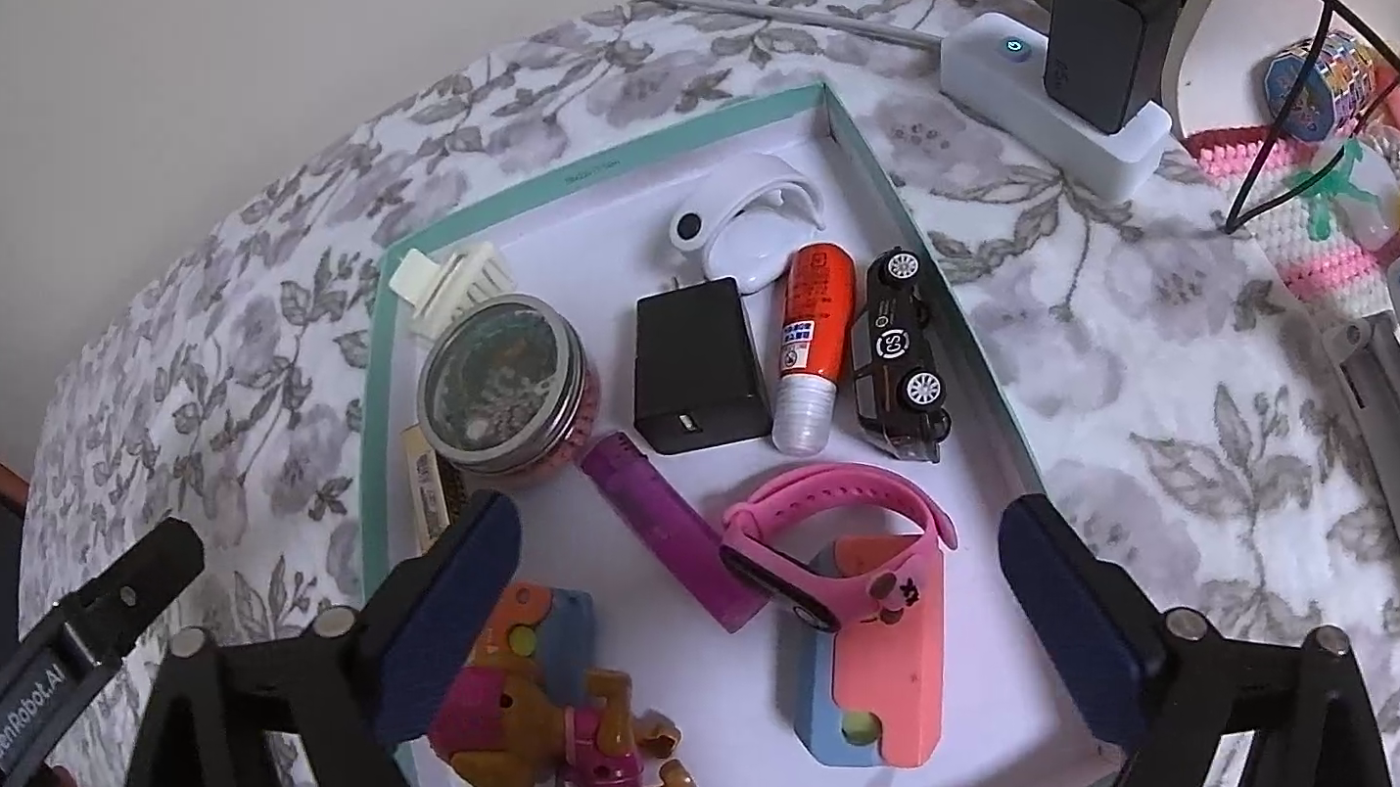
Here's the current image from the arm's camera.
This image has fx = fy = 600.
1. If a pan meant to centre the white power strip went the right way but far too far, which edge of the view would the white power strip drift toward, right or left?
Left
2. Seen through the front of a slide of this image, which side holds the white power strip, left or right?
Right
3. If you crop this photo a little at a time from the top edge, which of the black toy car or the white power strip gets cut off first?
The white power strip
